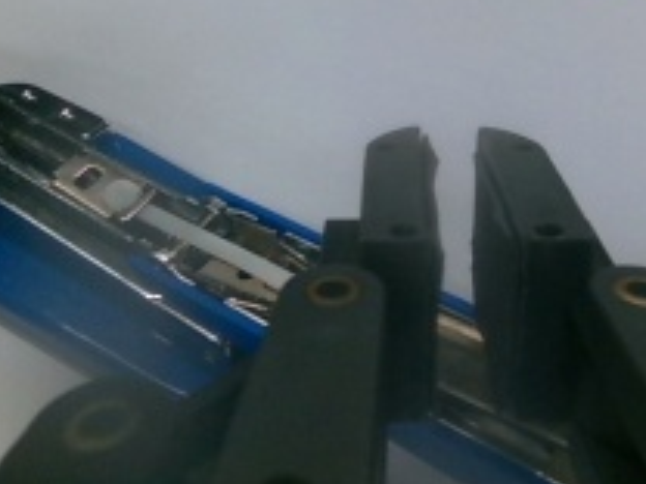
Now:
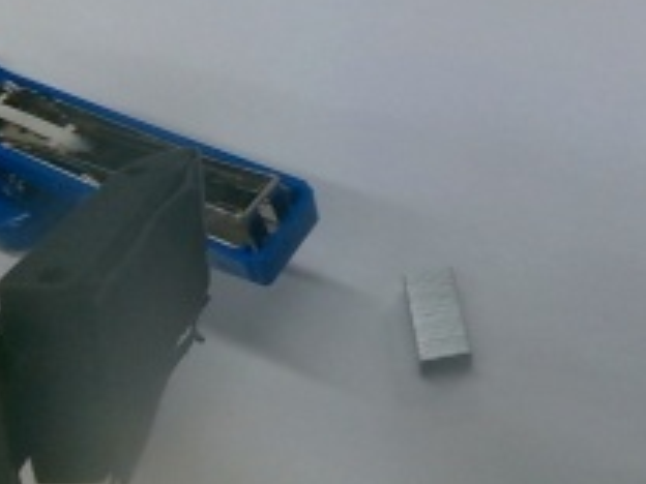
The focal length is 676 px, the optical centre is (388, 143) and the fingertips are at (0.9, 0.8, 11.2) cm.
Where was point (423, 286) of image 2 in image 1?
out of view
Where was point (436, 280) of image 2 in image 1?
out of view
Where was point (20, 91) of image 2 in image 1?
[231, 214]
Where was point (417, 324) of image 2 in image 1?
out of view
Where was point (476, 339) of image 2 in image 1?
out of view
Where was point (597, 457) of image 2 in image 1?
out of view
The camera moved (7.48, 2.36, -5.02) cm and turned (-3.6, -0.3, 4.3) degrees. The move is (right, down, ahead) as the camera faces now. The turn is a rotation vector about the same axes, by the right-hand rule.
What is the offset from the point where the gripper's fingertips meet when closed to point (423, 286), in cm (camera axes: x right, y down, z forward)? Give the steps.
In image 1: out of view, so can't triangulate
Estimated depth ≈ 17.0 cm
Right of the camera = (x - centre x) × depth / focal length = (423 - 388) × 17.0 / 676 = 0.9 cm
Down from the camera = (y - centre y) × depth / focal length = (286 - 143) × 17.0 / 676 = 3.6 cm
Offset = (right, down, depth) - fingertips = (0.9, 3.6, 17.0) - (0.9, 0.8, 11.2) = (0.0, 2.8, 5.8) cm
Between the fingers? no
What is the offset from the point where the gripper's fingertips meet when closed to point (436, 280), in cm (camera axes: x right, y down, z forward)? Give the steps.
In image 1: out of view, so can't triangulate
Estimated depth ≈ 17.0 cm
Right of the camera = (x - centre x) × depth / focal length = (436 - 388) × 17.0 / 676 = 1.2 cm
Down from the camera = (y - centre y) × depth / focal length = (280 - 143) × 17.0 / 676 = 3.4 cm
Offset = (right, down, depth) - fingertips = (1.2, 3.4, 17.0) - (0.9, 0.8, 11.2) = (0.3, 2.6, 5.8) cm
Between the fingers? no
